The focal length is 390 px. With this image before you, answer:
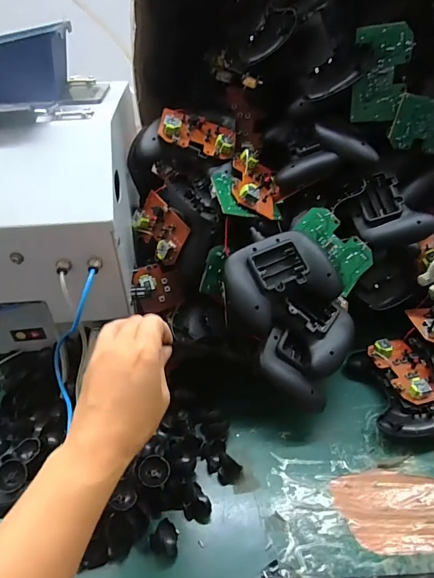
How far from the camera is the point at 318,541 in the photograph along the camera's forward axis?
34.1 cm

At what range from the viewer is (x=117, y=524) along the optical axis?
1.083ft

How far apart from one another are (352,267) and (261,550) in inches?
11.29

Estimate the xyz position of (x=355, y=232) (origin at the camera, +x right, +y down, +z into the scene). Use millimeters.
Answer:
(165, -68, 468)

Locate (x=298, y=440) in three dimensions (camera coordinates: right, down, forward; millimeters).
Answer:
(87, 162, 419)

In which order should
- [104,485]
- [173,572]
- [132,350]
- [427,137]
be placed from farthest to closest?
1. [427,137]
2. [173,572]
3. [132,350]
4. [104,485]

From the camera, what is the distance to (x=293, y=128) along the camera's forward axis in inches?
19.85

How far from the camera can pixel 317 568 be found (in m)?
0.324

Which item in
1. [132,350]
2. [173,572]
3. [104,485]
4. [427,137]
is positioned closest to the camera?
[104,485]

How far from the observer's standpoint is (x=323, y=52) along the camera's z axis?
0.431 metres

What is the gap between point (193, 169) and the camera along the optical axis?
45.7 centimetres

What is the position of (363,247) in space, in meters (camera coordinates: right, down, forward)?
(0.159, -0.045, 0.425)

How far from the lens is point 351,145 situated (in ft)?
1.454

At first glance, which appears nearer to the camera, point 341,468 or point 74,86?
point 341,468

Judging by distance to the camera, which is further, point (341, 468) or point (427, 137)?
point (427, 137)

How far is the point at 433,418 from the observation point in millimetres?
422

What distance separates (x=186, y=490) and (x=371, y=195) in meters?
0.387

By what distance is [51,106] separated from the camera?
15.67 inches

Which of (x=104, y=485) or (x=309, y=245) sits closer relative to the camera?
(x=104, y=485)

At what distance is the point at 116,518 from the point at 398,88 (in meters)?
0.507

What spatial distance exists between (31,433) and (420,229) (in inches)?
18.99

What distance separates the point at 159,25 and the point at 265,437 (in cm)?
51.7

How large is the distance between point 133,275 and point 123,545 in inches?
10.65
